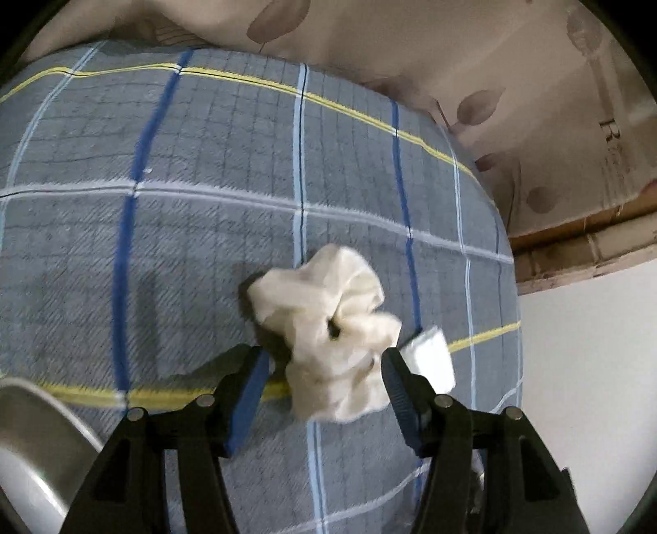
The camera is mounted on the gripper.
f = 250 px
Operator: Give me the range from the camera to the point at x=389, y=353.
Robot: 10.7 cm from the camera.
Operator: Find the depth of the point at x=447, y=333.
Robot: Looks like 21.8 cm.
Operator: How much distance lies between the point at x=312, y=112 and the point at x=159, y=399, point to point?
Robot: The distance is about 21.9 cm.
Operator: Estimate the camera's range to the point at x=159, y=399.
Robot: 9.4 cm.
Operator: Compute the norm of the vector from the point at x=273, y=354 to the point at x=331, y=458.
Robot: Best guess: 8.0 cm.
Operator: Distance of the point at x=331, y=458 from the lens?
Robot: The point at x=331, y=458 sits about 13.4 cm away.
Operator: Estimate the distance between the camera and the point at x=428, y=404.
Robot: About 7.3 cm from the camera.
